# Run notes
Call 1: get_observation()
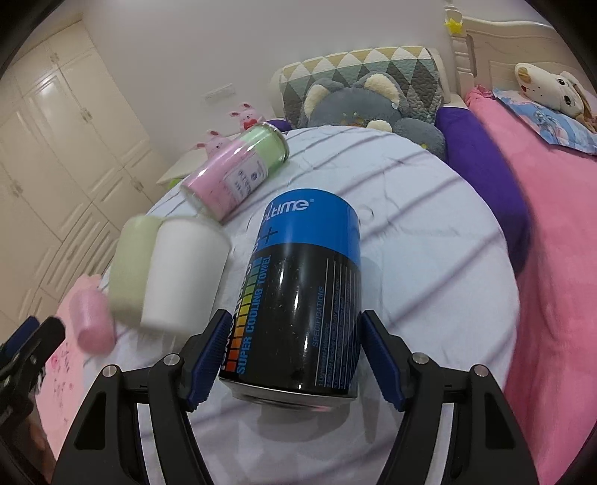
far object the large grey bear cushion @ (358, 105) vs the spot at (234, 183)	the large grey bear cushion @ (358, 105)
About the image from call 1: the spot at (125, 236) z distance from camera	7 inches
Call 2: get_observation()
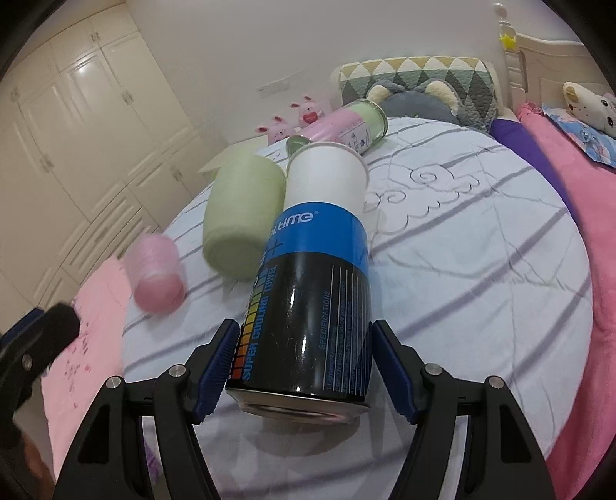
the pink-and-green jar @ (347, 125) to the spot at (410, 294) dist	8 inches
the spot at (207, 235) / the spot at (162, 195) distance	73 inches
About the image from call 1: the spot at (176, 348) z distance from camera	7 inches
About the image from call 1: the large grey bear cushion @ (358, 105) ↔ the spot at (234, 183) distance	25 inches
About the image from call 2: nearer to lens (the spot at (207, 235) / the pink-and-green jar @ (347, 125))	the spot at (207, 235)
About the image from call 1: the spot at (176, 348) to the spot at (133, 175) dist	77 inches
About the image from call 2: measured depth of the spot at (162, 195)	63 inches
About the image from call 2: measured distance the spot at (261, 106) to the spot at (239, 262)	59 inches
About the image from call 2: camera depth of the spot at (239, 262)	7 inches
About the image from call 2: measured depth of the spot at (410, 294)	5 inches
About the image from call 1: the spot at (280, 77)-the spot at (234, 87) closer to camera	the spot at (280, 77)
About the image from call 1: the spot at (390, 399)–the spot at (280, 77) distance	44 inches
